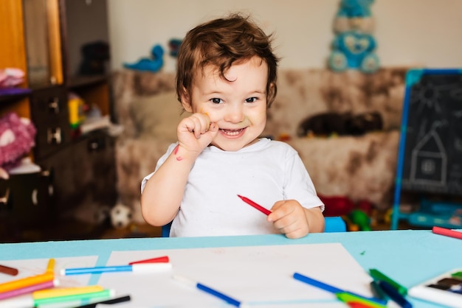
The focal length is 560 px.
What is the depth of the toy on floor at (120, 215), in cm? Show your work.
Edges: (119, 202), (119, 227)
Actual span across the line of sight ≈ 13.2 cm
Apparent span = 227 - 202 = 25 px
Depth = focal length * actual span / apparent span = 560 * 13.2 / 25 = 295.7 cm
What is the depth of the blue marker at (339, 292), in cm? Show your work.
Edges: (293, 277), (387, 307)
Actual span across the line of sight ≈ 11.1 cm
Apparent span = sqrt((387 - 293)^2 + (307 - 277)^2) = 99 px
Depth = focal length * actual span / apparent span = 560 * 11.1 / 99 = 62.8 cm
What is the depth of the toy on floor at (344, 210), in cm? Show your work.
Edges: (321, 200), (373, 206)
Actual span across the line of sight ≈ 27.7 cm
Apparent span = sqrt((373 - 321)^2 + (206 - 200)^2) = 52 px
Depth = focal length * actual span / apparent span = 560 * 27.7 / 52 = 298.3 cm
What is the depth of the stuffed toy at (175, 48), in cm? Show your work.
Edges: (175, 38), (175, 57)
Actual span across the line of sight ≈ 12.1 cm
Apparent span = 57 - 38 = 19 px
Depth = focal length * actual span / apparent span = 560 * 12.1 / 19 = 356.6 cm
